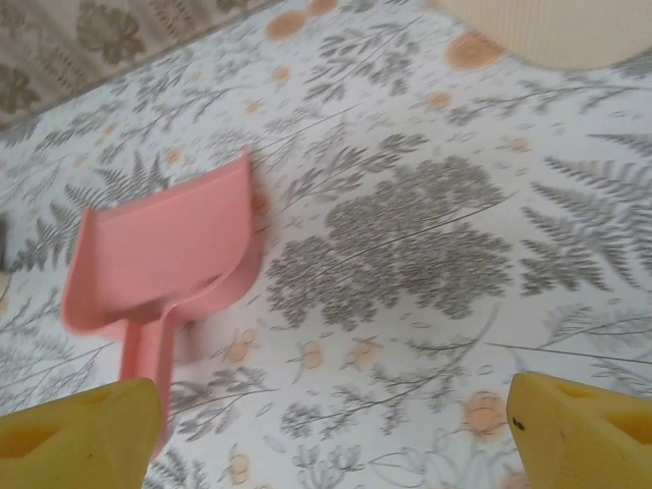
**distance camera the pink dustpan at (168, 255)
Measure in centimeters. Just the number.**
28.8

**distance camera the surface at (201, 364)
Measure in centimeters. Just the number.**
24.2

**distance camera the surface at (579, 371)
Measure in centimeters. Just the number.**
18.6

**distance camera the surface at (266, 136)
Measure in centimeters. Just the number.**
31.5

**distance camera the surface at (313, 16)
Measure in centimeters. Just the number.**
36.8

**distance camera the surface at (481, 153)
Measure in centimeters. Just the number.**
25.3

